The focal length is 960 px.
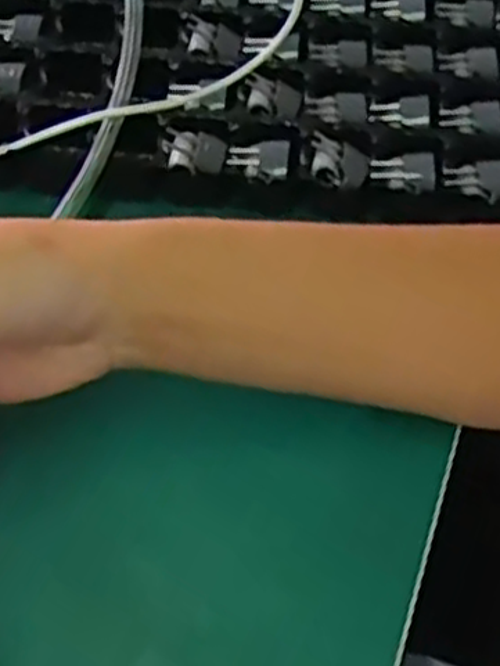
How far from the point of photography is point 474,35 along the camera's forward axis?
481 mm

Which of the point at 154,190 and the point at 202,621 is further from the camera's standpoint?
the point at 154,190

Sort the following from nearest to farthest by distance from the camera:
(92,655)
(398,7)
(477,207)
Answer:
(92,655) → (477,207) → (398,7)

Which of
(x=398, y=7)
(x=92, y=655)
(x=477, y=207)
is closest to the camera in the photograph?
(x=92, y=655)

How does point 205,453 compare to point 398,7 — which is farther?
point 398,7

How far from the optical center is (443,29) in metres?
0.481

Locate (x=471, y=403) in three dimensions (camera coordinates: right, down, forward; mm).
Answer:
(83, 26, 366)

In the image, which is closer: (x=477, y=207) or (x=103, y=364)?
(x=103, y=364)

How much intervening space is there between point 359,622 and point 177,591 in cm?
6.4

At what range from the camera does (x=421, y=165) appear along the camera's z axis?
429 millimetres

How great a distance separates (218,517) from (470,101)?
23.7cm

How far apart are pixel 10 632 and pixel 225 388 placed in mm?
110

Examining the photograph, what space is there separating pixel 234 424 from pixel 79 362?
0.208 feet

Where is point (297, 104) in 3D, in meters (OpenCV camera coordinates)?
(0.022, -0.108, 0.449)

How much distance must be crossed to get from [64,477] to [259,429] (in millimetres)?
72

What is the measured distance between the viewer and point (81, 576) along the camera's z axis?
1.100 feet

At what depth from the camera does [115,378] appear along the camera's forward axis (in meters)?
0.347

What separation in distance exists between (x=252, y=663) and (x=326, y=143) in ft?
0.725

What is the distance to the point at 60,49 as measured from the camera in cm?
46.0

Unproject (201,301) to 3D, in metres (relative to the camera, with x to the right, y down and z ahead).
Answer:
(-0.016, -0.011, 0.316)

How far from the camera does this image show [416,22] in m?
0.477

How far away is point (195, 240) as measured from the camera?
0.310 meters

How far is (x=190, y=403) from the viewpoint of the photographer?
0.351 metres
